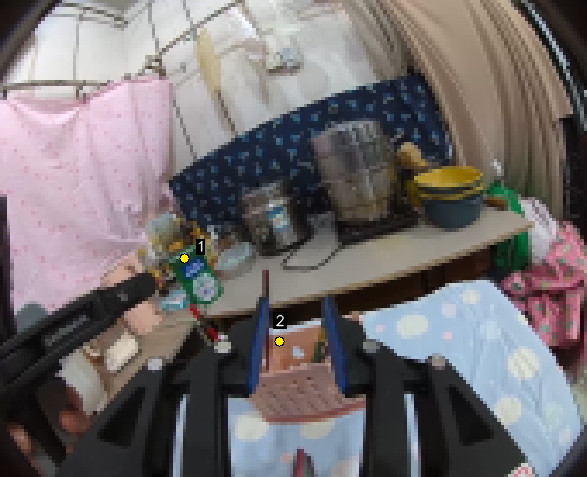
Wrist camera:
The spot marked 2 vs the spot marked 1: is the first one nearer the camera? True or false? true
